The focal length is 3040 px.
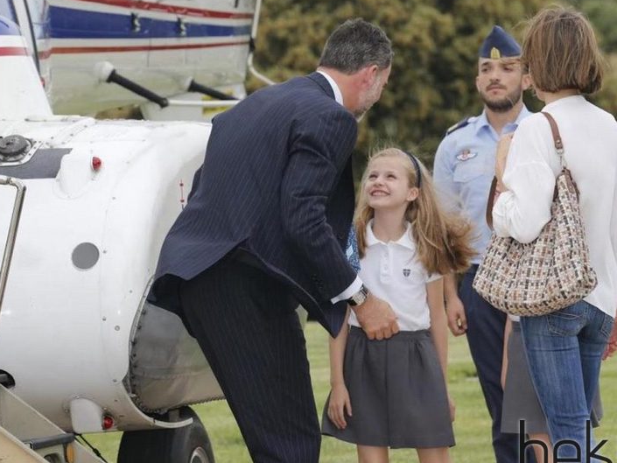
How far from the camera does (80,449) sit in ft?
37.2

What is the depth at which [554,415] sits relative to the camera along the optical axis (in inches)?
411

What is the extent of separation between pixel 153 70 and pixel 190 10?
4.89ft

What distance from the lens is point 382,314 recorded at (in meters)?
11.1

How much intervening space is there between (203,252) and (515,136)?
3.86 feet

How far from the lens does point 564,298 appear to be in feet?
32.9

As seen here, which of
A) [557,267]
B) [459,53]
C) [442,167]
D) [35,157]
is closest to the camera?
[557,267]

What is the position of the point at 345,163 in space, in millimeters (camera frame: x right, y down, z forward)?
(134, -248, 11053)

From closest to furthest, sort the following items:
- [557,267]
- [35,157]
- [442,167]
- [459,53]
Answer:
[557,267] → [35,157] → [442,167] → [459,53]

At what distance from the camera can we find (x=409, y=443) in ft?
40.1

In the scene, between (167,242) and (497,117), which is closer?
(167,242)

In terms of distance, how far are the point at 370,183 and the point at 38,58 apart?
343cm

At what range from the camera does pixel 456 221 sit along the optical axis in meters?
13.0

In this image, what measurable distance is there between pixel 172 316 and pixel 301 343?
23.5 inches

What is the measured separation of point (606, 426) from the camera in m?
20.8

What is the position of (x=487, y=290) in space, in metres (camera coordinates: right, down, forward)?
(0.62, 0.20, 10.48)

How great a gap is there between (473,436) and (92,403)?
9.41m

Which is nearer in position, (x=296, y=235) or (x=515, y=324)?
(x=296, y=235)

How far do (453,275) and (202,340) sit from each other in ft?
8.21

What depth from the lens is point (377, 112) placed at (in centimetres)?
7110

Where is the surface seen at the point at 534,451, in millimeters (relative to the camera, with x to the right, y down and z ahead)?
(905, 880, 12182)

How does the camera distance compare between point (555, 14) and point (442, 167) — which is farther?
point (442, 167)

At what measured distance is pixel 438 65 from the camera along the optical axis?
72655 millimetres
